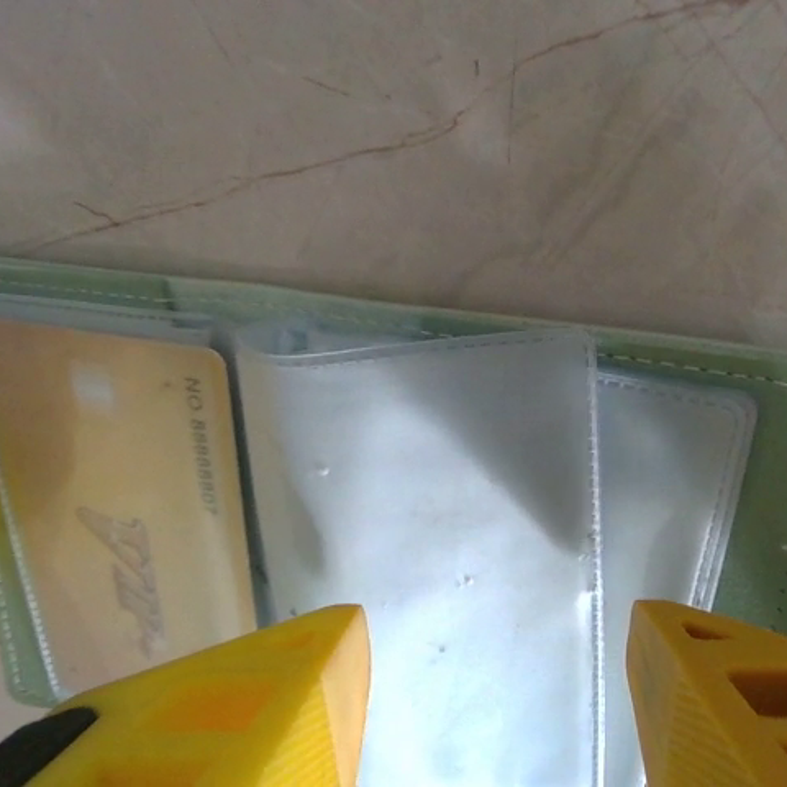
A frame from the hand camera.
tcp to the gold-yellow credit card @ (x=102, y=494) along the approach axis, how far 0.032 m.
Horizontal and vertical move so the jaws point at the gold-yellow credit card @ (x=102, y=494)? Left by 0.074 m, up by 0.003 m.
